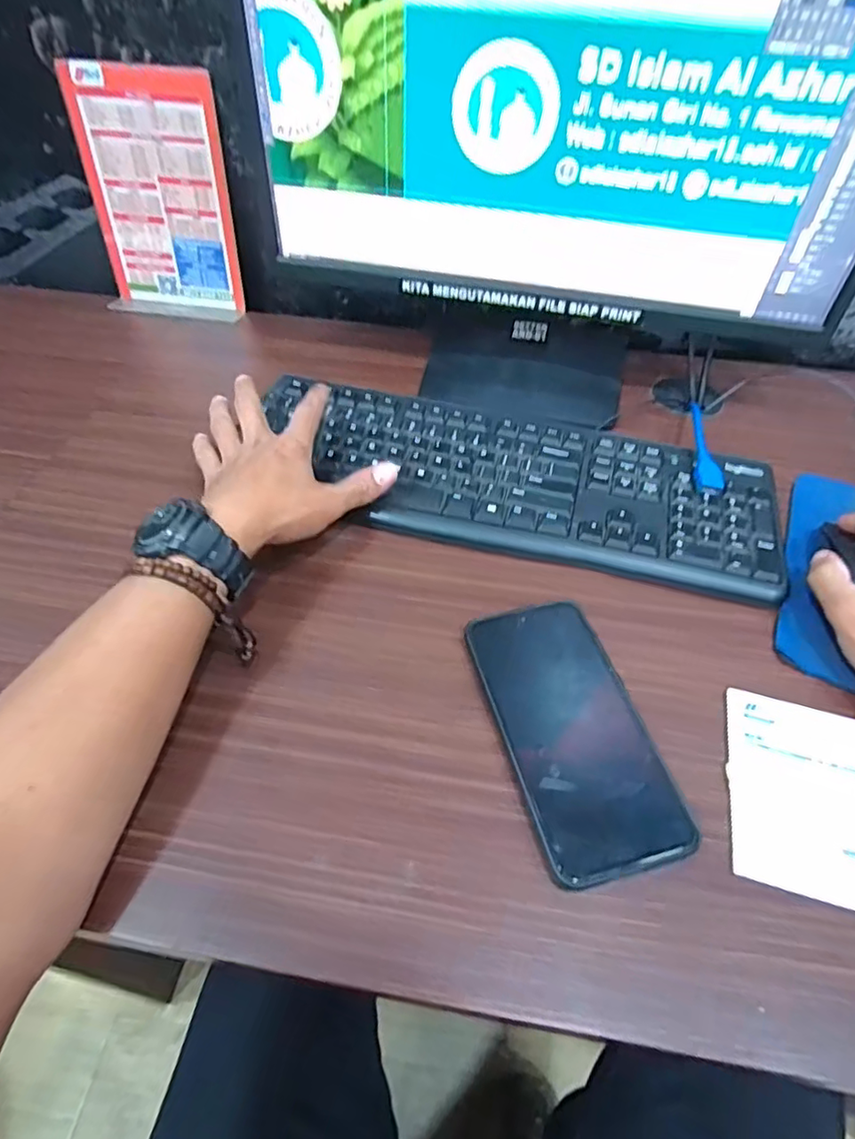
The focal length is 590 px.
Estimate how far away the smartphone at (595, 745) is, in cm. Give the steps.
Edge pixels: (531, 606), (630, 875)
Actual span across the line of sight ≈ 16.5 cm
Span in the image = √((630 - 531)² + (875 - 606)²) = 287 px
Depth = focal length · actual span / span in the image = 590 · 16.5 / 287 = 33.9 cm
